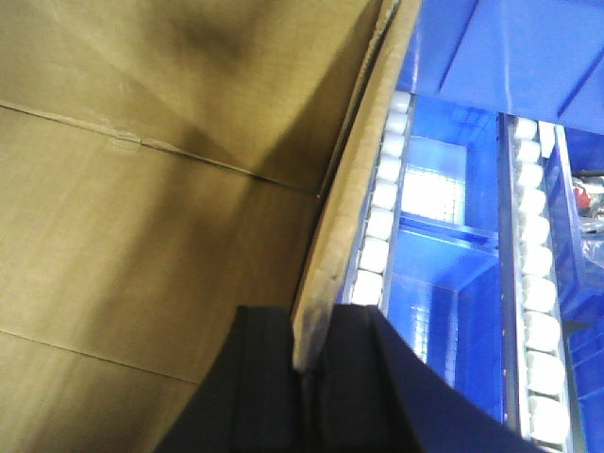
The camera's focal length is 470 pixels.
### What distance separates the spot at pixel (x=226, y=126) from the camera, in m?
0.305 meters

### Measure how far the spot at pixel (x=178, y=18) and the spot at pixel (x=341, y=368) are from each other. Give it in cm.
21.6 centimeters

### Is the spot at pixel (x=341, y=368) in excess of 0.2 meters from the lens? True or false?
False

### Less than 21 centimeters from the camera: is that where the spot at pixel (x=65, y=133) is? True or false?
False

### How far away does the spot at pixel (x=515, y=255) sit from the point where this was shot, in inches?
17.7 inches

